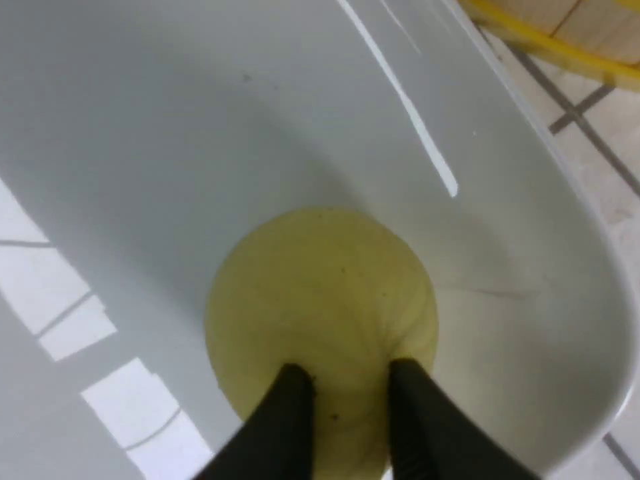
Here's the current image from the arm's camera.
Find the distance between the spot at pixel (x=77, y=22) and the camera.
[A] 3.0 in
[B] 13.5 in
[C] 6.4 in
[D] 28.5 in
[C] 6.4 in
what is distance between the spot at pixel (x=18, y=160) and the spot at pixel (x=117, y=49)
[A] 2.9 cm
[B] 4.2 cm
[B] 4.2 cm
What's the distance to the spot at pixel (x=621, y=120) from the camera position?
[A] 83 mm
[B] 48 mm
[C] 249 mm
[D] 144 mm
[D] 144 mm
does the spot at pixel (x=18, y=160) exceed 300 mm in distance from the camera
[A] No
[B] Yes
[A] No
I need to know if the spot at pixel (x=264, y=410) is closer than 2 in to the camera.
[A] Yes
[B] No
[B] No
